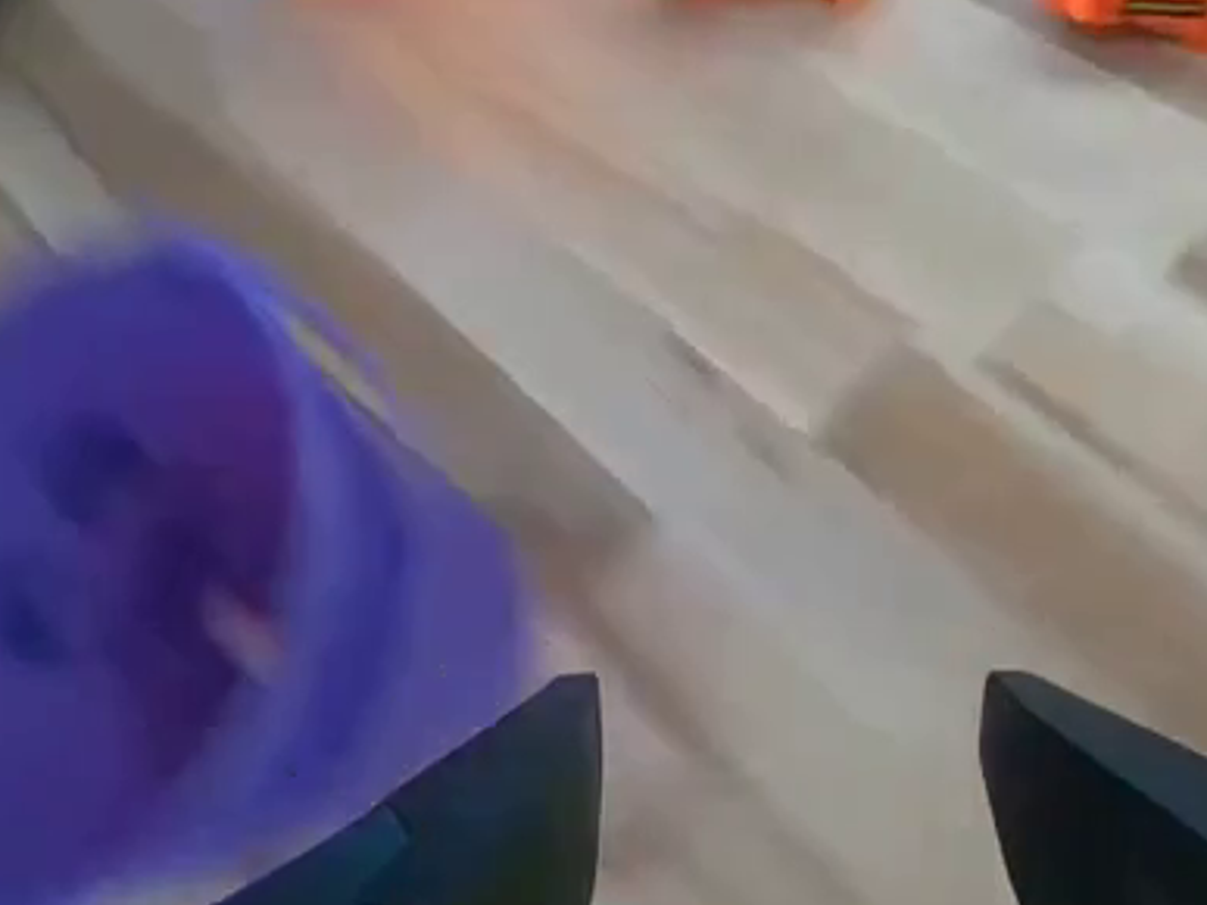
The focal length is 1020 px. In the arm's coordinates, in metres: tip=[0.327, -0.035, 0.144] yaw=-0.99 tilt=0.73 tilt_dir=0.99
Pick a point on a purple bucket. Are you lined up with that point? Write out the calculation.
Purple bucket: pixel (129, 479)
Going straight down, the gripper lands at: (970, 795)
Gap right in the picture: about -0.217 m
Gap up in the picture: about 0.085 m
Picture right, in the arm's axes = (cos(yaw), sin(yaw)) = (cos(-0.99), sin(-0.99)) = (0.549, -0.836)
Picture up, in the arm's axes = (-sin(yaw), cos(yaw)) = (0.836, 0.549)
Move = gap right * picture right + gap up * picture up = -0.217 * (0.549, -0.836) + 0.085 * (0.836, 0.549) = (-0.048, 0.228) m
New position = tip + move = (0.327, -0.035) + (-0.048, 0.228) = (0.279, 0.193) m
Length of the move = sqrt((-0.048)^2 + 0.228^2) = 0.233 m
Lined up (within 0.02 m)? 0.233 >= 0.02, so no
